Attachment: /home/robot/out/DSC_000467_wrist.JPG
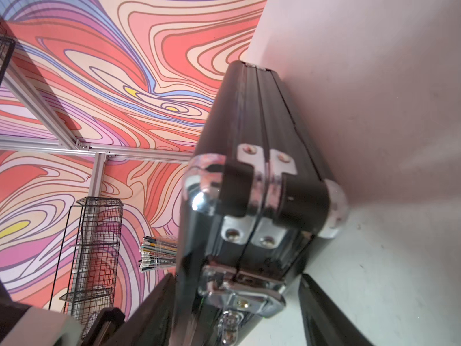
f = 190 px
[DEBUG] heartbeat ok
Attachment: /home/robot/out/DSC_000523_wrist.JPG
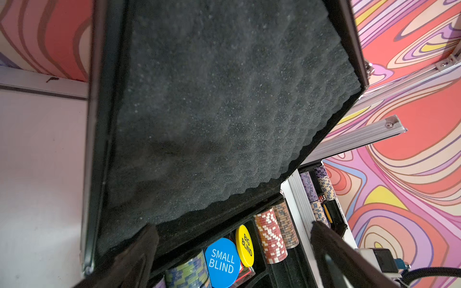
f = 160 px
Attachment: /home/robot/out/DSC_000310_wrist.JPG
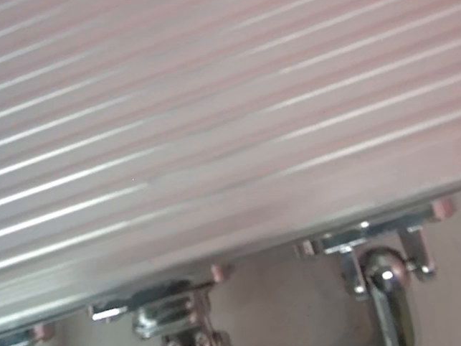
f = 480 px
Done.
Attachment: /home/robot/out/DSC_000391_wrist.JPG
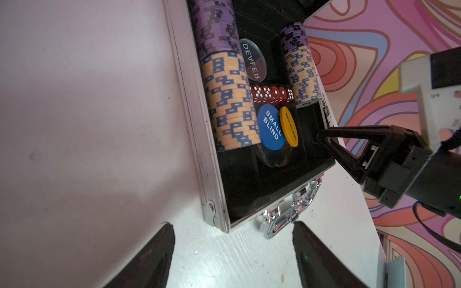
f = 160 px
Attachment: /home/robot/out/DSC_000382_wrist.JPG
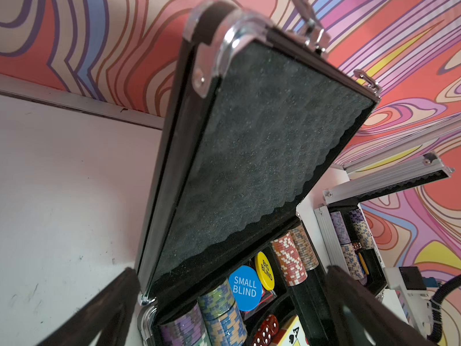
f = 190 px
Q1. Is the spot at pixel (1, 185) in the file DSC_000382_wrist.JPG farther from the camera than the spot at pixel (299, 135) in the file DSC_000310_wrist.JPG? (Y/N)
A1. Y

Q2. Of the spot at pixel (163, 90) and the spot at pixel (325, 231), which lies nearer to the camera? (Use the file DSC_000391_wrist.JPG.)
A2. spot at pixel (163, 90)

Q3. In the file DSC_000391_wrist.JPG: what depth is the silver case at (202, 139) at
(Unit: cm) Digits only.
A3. 11.7

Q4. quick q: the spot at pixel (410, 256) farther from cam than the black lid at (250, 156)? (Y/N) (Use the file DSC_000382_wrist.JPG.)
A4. Y

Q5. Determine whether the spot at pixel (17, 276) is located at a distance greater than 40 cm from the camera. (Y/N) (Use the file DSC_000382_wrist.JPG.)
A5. N

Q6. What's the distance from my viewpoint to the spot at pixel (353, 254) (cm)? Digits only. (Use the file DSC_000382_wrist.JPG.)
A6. 43.6

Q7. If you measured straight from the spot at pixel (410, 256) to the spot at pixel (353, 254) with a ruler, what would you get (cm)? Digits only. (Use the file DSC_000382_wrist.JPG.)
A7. 38.4

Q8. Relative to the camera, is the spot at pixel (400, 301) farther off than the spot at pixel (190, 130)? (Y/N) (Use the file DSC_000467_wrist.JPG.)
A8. N

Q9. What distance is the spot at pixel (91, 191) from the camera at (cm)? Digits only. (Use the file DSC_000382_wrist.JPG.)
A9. 20.9

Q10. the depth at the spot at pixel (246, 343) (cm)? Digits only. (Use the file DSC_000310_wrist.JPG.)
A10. 13.9

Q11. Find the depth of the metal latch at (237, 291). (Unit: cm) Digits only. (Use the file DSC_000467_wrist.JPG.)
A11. 8.6

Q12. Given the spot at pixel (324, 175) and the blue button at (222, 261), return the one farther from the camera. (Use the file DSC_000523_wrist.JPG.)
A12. spot at pixel (324, 175)

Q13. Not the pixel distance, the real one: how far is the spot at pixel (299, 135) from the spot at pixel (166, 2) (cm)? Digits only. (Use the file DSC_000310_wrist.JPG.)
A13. 3.5

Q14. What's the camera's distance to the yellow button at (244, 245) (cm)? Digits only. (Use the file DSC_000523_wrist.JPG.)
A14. 22.8

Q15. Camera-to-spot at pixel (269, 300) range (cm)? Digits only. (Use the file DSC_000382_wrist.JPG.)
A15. 28.1

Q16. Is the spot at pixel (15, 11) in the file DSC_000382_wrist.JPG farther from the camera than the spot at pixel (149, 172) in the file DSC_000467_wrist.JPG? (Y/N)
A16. N

